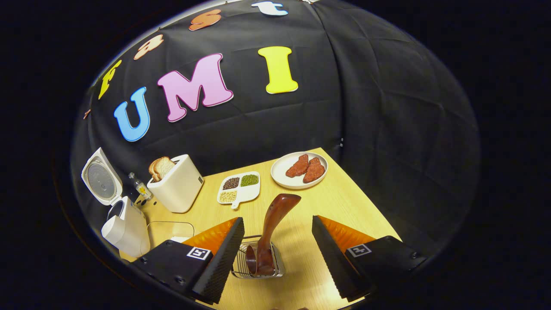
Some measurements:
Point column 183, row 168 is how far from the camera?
~0.43 m

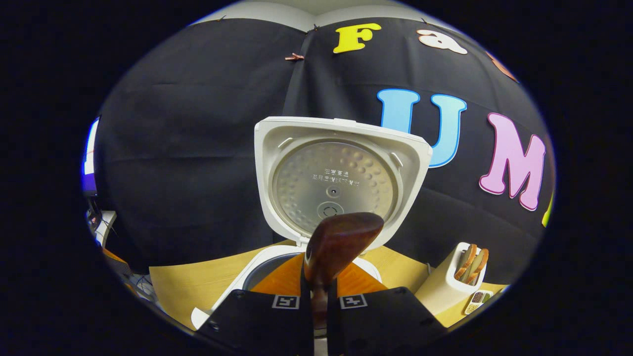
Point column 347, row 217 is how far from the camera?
~0.08 m

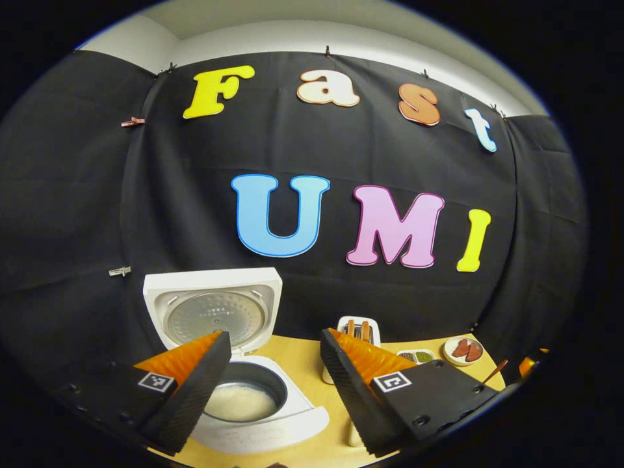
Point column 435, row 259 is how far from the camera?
~0.69 m

